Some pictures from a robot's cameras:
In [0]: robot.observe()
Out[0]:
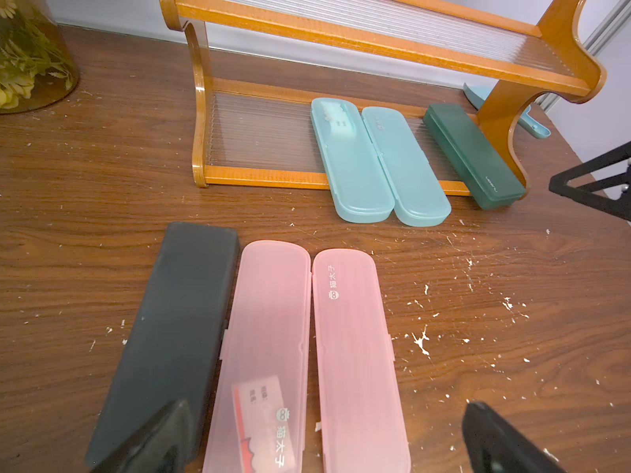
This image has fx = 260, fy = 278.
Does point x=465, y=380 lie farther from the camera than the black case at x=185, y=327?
yes

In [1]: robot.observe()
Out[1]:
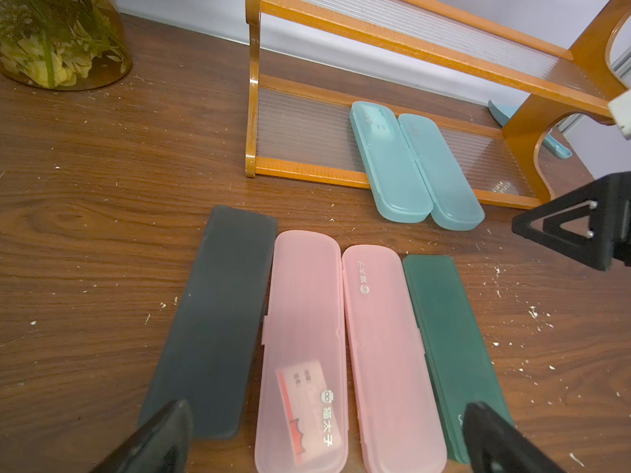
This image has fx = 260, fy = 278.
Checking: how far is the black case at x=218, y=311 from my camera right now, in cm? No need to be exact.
approximately 23 centimeters

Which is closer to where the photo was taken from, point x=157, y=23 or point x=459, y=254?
point x=459, y=254

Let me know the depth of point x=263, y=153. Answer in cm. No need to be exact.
approximately 36 centimeters

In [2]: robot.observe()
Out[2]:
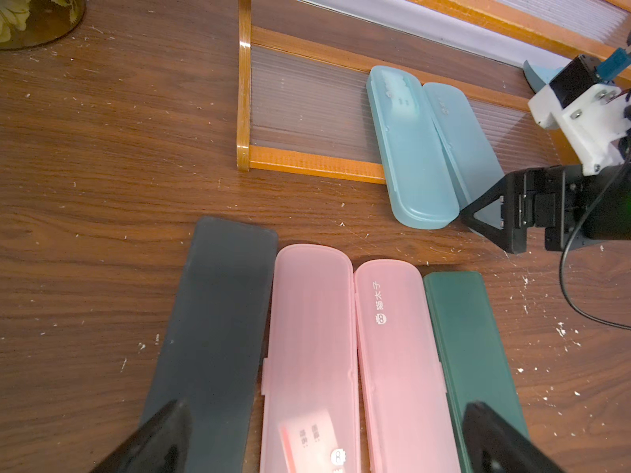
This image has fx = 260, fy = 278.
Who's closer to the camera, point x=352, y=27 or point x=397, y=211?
point x=397, y=211

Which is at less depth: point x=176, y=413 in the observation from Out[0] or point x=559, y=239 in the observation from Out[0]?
point x=176, y=413 in the observation from Out[0]

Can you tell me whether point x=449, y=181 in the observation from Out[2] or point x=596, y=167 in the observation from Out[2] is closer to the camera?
point x=596, y=167 in the observation from Out[2]

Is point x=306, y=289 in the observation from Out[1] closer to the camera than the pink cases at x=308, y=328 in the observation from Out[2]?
no

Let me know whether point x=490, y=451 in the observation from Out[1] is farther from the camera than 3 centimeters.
yes

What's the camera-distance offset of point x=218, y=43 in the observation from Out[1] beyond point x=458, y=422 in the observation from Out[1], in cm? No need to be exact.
approximately 27 centimeters

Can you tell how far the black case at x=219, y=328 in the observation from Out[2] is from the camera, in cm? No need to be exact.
approximately 20 centimeters

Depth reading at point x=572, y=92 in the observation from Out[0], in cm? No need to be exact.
approximately 33 centimeters

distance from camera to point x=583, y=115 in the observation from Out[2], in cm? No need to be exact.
approximately 22 centimeters

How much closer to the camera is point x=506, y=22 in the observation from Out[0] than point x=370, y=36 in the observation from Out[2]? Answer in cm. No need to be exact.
9 centimeters

